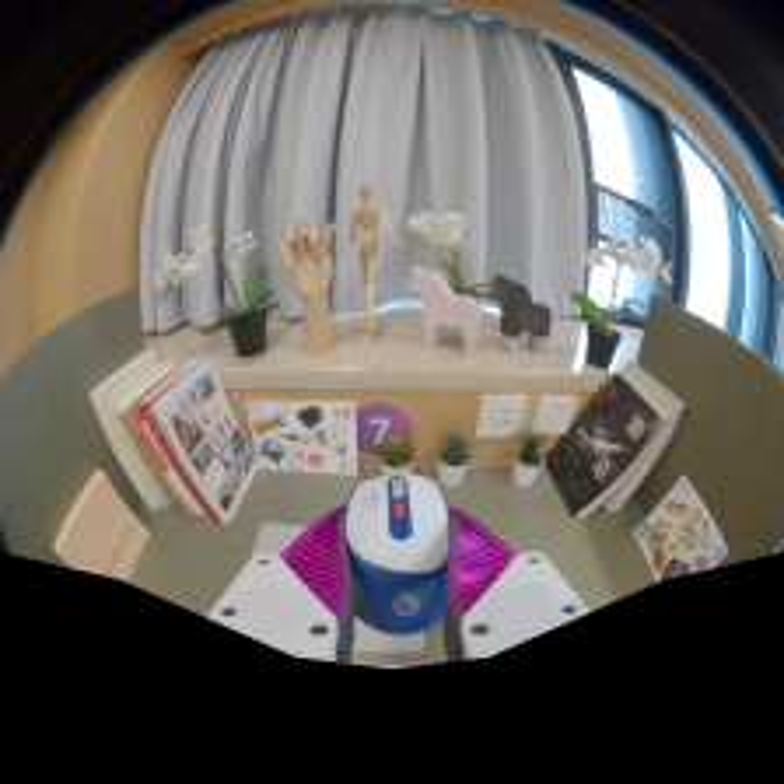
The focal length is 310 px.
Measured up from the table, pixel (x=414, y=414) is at 0.123 meters.
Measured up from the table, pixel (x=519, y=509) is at 0.000 meters.
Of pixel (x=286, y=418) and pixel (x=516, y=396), pixel (x=516, y=396) is higher.
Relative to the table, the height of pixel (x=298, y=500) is 0.000 meters.
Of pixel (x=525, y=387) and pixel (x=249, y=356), pixel (x=525, y=387) is lower.
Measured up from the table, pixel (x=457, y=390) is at 0.173 meters.
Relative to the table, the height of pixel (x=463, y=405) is 0.143 meters.
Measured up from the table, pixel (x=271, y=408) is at 0.132 meters.
